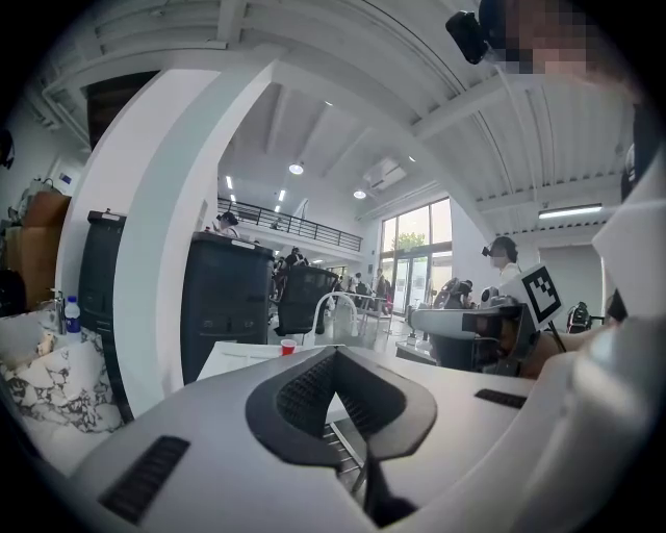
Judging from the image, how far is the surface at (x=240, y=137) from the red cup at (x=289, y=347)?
It's about 21.9 feet.

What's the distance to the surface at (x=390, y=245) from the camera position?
It's about 19.6 feet away.

